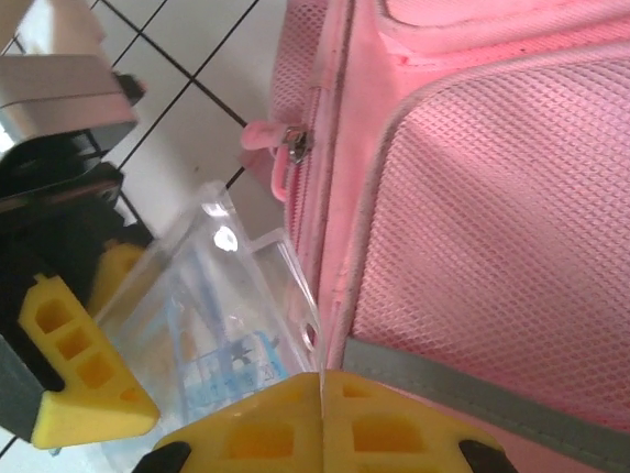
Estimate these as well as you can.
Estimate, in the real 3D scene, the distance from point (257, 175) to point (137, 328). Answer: 0.129m
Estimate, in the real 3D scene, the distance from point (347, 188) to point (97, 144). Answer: 0.083m
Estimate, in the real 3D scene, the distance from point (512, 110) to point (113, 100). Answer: 0.115m
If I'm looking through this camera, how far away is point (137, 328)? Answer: 0.171m
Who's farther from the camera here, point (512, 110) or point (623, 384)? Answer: point (512, 110)
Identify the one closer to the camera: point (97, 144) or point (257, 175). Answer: point (97, 144)
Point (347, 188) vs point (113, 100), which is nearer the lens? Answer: point (113, 100)
